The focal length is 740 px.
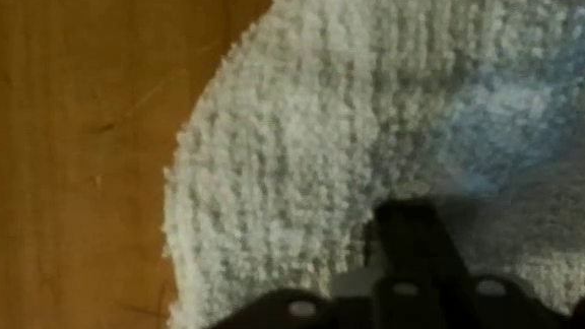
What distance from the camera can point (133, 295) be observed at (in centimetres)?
17.0

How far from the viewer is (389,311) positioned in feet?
0.396

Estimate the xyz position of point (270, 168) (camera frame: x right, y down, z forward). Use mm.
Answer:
(-5, 1, 161)

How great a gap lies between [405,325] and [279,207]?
0.054 m

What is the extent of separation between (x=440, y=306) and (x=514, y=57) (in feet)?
0.224

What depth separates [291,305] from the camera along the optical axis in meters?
0.119

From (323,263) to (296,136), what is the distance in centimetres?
3.0

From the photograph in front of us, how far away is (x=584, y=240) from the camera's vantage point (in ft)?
0.591

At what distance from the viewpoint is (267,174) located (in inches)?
6.35

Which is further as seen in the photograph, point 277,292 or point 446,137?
point 446,137

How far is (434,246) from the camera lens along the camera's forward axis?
0.148 meters

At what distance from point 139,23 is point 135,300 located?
63 millimetres

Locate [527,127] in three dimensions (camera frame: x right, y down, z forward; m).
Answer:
(0.054, -0.009, 0.173)

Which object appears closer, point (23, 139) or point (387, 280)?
point (387, 280)

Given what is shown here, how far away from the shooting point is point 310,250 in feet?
0.545

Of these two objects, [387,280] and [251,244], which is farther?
[251,244]

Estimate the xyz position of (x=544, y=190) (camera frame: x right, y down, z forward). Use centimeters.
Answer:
(5.9, 0.6, 17.7)

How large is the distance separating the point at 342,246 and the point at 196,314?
3.6 cm

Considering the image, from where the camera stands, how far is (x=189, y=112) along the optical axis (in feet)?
0.543

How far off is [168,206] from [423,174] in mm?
57

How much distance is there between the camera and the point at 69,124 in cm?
16.1
